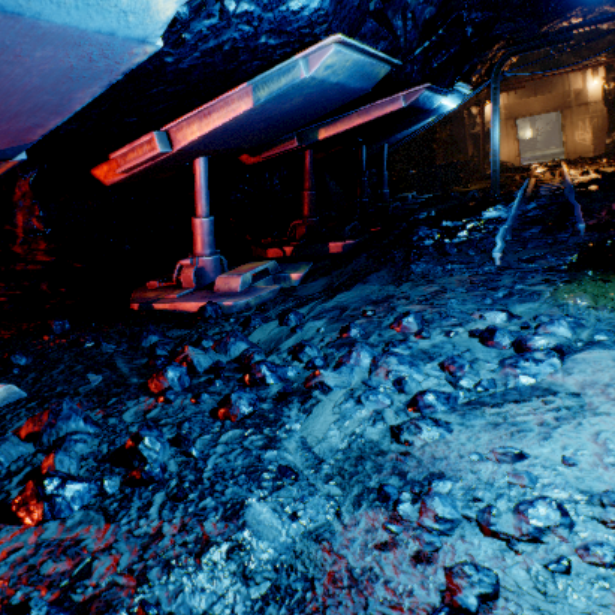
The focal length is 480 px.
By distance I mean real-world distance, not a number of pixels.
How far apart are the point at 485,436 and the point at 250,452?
3.40 feet

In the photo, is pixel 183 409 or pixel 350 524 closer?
pixel 350 524

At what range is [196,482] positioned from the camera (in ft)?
6.68

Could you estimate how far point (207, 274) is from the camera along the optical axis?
18.3ft

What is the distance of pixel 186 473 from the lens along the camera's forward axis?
2.10 metres

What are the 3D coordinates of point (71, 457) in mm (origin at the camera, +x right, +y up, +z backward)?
(-1052, -650, -2121)

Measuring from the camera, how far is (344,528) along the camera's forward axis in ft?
5.98

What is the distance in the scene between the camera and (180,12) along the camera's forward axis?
8.27 feet

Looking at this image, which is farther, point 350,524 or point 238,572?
point 350,524

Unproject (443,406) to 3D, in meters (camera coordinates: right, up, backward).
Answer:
(0.68, -0.49, -2.65)

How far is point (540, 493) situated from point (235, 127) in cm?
377

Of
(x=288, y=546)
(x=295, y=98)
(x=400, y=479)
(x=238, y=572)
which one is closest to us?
(x=238, y=572)

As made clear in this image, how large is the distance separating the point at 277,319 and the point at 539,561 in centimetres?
295

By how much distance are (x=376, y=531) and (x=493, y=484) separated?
19.1 inches

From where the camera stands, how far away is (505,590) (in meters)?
1.50

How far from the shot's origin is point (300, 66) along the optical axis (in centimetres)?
362

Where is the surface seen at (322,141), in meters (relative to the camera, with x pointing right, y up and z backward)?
(0.21, 2.54, -7.05)

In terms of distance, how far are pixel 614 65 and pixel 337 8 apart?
1986 cm

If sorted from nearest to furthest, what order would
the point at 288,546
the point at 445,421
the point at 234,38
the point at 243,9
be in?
the point at 288,546 < the point at 445,421 < the point at 243,9 < the point at 234,38

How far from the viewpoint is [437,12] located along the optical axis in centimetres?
517

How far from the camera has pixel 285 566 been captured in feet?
5.58

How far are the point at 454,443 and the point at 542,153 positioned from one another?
40945mm

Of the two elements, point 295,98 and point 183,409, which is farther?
point 295,98
